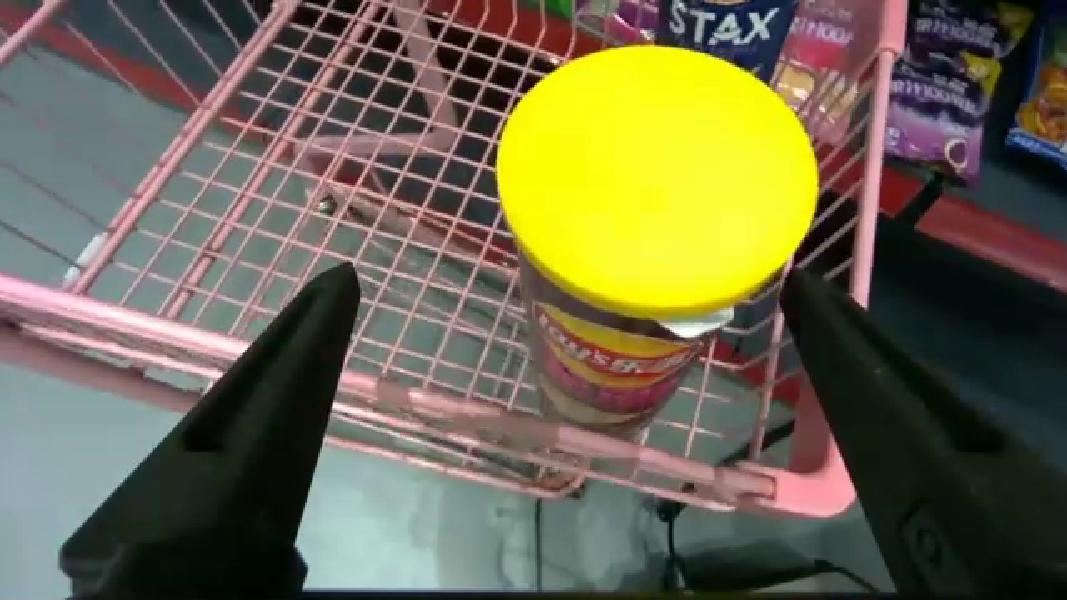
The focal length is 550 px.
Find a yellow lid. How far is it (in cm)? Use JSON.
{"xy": [657, 169], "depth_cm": 11.9}
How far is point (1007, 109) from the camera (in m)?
0.549
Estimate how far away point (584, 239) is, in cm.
11.4
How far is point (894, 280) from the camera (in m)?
0.966
